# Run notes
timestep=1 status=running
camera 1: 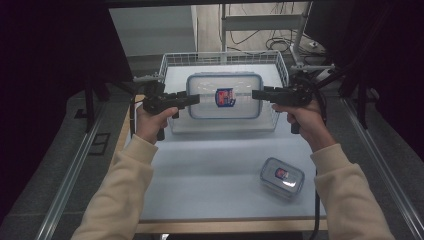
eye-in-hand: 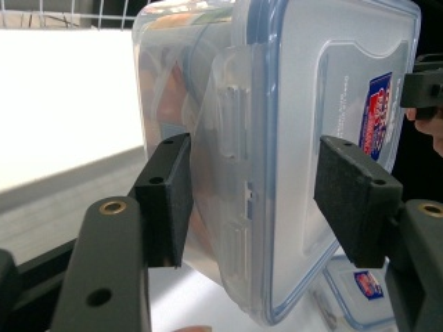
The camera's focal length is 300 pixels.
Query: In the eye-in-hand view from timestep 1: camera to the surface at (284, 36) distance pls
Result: 92 mm.
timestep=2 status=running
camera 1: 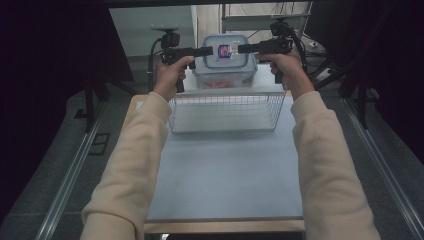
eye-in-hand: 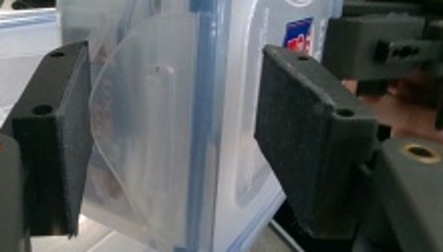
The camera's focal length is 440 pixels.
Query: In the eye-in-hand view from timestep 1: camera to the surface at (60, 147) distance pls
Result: 423 mm.
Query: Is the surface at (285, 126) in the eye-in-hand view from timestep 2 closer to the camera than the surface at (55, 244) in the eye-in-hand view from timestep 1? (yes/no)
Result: Yes.
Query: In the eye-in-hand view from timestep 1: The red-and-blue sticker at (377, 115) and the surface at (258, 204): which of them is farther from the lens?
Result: The red-and-blue sticker at (377, 115).
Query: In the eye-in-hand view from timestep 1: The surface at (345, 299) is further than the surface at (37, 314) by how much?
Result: 281 mm.
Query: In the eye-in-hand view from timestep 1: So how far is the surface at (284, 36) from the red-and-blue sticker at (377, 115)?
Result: 136 mm.
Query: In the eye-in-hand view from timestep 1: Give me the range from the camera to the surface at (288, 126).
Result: 107 mm.
